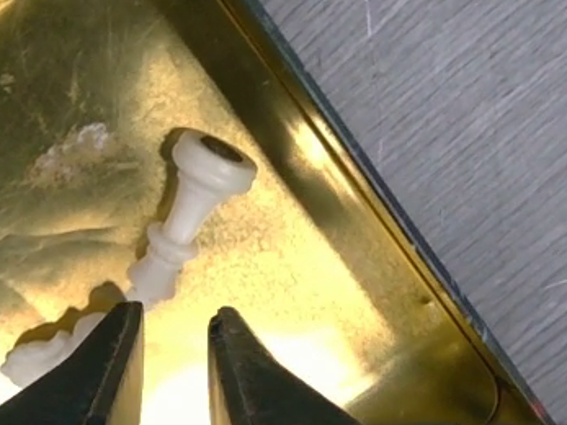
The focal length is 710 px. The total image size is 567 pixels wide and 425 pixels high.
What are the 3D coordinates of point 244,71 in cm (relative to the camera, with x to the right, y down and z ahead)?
(-1.0, -3.3, 16.6)

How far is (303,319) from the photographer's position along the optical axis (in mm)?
183

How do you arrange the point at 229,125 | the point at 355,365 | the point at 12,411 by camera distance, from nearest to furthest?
the point at 12,411 < the point at 229,125 < the point at 355,365

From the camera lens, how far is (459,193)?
0.606 feet

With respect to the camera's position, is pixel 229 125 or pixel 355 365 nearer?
pixel 229 125

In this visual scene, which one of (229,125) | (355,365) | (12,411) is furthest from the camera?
(355,365)

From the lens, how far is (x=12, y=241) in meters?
0.168

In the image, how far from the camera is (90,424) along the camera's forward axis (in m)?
0.081

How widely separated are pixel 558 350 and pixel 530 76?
0.244ft

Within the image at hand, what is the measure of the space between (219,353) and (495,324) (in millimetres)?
106

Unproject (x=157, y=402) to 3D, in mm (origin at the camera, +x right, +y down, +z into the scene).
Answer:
(-34, 51, 184)

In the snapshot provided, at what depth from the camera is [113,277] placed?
173 mm

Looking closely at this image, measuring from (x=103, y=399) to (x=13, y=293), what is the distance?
0.304 ft

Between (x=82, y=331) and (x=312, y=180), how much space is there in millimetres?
67

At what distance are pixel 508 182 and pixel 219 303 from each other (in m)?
0.078

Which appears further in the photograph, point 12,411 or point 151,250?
point 151,250

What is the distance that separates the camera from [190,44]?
0.533 feet

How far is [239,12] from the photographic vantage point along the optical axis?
0.160m

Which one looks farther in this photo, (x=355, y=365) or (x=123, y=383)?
(x=355, y=365)

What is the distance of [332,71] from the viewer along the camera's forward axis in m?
0.173

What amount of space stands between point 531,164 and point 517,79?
0.022 metres

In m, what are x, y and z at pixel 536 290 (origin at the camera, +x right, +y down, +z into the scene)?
(0.065, 0.021, 0.194)

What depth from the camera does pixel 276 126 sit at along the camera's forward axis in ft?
0.558
